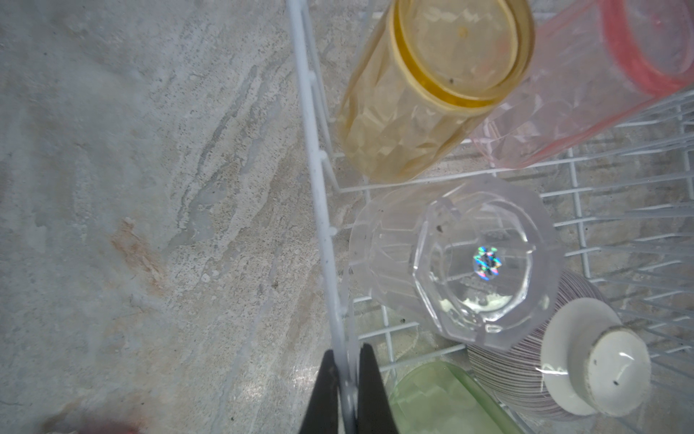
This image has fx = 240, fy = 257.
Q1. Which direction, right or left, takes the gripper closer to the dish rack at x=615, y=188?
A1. right

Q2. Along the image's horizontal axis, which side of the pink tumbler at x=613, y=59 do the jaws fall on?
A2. left

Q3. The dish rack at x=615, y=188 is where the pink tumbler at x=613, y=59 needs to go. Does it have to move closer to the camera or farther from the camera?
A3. farther

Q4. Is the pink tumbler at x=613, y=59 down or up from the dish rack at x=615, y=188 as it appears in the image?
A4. up

